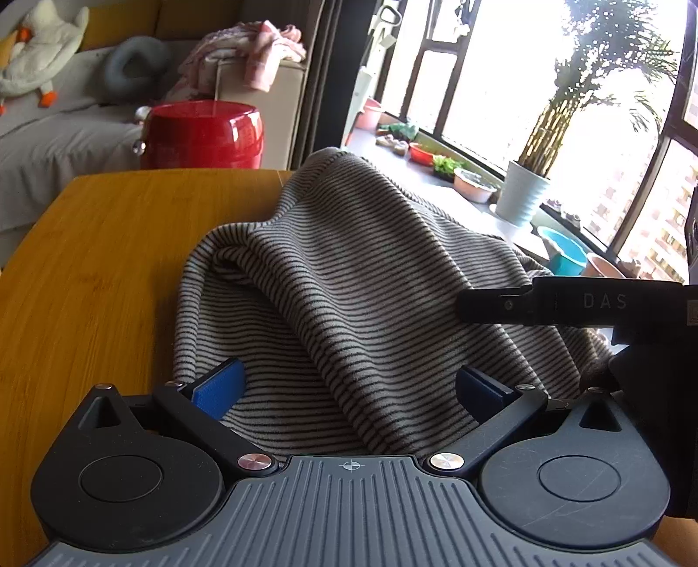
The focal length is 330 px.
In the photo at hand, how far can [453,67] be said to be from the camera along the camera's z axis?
7.944ft

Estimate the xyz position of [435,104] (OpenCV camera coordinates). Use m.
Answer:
(0.847, -1.836, 2.818)

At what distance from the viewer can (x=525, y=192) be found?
1.639 meters

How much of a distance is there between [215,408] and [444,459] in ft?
0.276

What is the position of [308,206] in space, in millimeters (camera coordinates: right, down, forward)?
(-30, -58, 226)

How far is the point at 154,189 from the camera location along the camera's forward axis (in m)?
0.283

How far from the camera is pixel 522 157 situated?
5.490 feet

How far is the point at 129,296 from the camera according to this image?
173mm

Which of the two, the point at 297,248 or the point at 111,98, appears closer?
the point at 297,248

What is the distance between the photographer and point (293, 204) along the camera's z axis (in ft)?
0.744

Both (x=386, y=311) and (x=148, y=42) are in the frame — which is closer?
(x=386, y=311)

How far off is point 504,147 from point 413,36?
6.154 feet

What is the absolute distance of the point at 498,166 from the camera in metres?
2.312

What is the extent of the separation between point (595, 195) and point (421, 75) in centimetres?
228.4

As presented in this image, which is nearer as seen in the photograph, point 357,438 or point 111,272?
point 357,438

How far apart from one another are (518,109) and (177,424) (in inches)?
108.19

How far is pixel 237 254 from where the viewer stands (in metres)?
0.173
